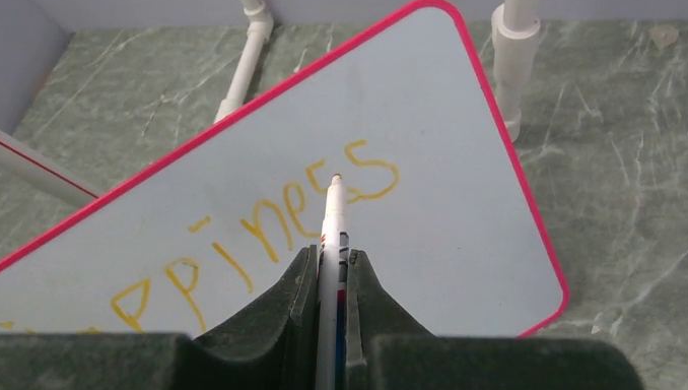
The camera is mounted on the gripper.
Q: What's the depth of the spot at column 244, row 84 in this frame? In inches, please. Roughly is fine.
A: 25 in
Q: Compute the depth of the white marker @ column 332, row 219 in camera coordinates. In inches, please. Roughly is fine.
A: 6 in
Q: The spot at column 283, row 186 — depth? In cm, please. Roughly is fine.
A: 30 cm
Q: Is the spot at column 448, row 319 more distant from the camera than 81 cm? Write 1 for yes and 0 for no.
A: 0
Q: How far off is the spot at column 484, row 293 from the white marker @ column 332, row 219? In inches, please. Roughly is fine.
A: 10 in
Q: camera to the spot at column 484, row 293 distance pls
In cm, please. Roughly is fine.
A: 37 cm
